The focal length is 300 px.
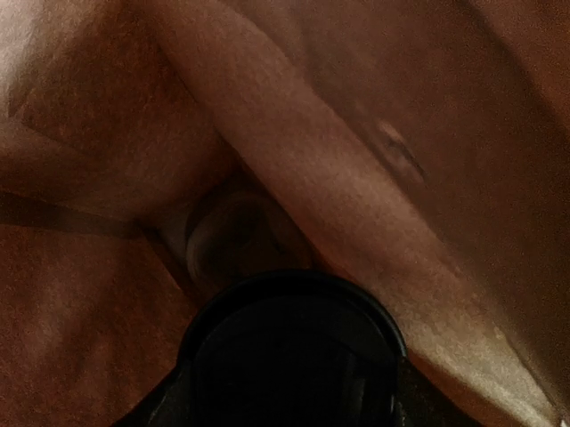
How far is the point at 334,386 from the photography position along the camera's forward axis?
0.287ft

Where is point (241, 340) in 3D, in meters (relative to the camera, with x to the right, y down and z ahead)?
(-0.016, 0.040, 0.094)

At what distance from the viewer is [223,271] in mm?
283

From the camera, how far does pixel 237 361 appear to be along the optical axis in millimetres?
91

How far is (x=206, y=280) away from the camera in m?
0.282

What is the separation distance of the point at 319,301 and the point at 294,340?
1.6 centimetres

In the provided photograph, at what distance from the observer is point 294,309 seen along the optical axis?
0.097 m

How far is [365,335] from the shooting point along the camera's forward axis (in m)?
0.093

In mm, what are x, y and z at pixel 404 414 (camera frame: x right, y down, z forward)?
(34, 59, 73)

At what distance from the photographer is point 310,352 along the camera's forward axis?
0.302 feet

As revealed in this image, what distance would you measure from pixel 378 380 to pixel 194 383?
0.061m

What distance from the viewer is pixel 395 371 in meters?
0.086

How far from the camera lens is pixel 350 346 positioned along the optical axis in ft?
0.302

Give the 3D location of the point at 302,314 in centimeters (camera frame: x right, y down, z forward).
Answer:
(0.4, 3.2, 9.6)
